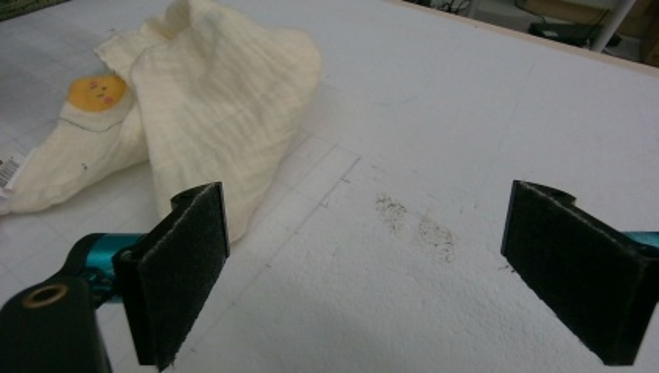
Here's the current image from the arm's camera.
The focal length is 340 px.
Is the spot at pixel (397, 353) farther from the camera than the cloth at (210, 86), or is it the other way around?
cloth at (210, 86)

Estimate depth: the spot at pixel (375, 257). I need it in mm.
172

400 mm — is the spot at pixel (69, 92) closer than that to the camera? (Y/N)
Y

